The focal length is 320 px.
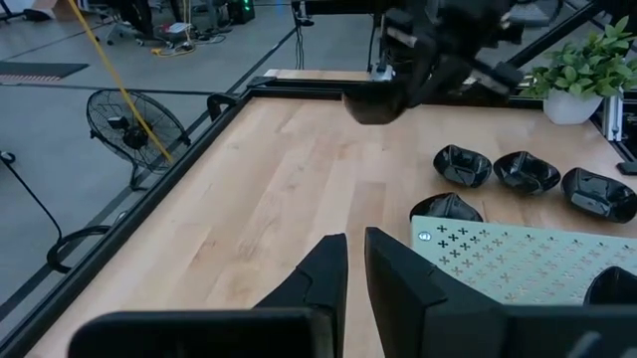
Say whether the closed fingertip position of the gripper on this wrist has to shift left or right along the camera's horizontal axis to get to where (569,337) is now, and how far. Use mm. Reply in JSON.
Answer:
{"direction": "right", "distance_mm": 18}

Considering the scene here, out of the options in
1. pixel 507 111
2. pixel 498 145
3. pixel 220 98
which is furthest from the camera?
pixel 220 98

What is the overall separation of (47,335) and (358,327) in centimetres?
34.2

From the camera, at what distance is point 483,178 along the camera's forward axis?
18.93 inches

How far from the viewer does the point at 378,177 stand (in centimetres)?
52.9

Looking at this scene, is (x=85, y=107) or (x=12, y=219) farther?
(x=85, y=107)

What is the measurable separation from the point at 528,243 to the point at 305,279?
0.775 ft

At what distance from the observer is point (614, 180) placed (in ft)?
1.45

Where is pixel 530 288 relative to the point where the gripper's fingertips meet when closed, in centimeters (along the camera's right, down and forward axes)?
(13.0, 5.2, 10.3)

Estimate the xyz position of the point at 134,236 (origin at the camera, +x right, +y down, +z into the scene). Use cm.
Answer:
(-26.7, 7.7, 45.9)

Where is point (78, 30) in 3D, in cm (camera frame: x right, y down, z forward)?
(-388.5, -243.3, 509.9)

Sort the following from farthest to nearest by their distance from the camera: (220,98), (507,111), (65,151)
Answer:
(65,151), (220,98), (507,111)

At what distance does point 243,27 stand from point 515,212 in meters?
5.19

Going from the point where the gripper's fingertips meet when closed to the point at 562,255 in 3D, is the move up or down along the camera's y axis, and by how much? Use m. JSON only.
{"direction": "down", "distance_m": 0.034}

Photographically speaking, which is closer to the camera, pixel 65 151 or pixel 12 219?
pixel 12 219

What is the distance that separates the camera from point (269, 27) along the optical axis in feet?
15.53

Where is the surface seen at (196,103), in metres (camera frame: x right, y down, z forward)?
(-1.124, -0.709, 2.903)

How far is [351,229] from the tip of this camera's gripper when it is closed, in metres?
0.34

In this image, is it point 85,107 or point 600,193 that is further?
point 85,107

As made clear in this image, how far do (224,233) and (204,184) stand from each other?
0.13m

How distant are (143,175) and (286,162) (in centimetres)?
183.5

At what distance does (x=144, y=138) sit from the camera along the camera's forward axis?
1700 millimetres

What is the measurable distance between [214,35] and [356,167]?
15.787ft

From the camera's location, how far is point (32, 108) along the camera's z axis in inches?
119.48

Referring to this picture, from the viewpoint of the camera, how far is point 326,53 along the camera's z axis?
3512mm

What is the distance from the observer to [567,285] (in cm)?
21.3

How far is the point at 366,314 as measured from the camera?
348mm
